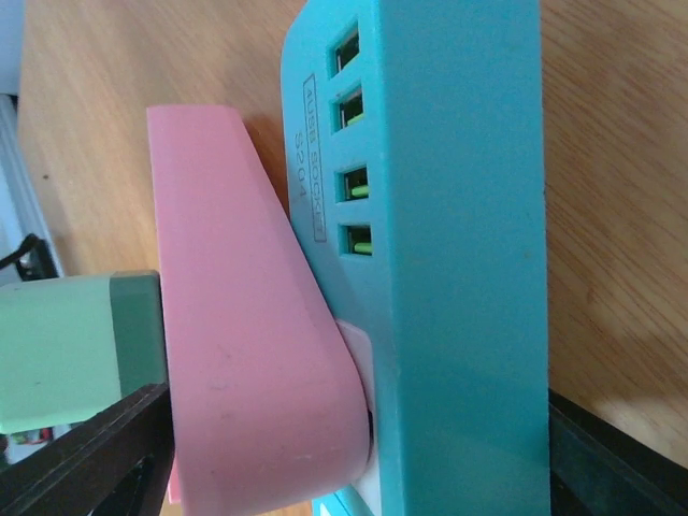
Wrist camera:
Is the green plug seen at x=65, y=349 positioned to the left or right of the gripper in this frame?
Left.
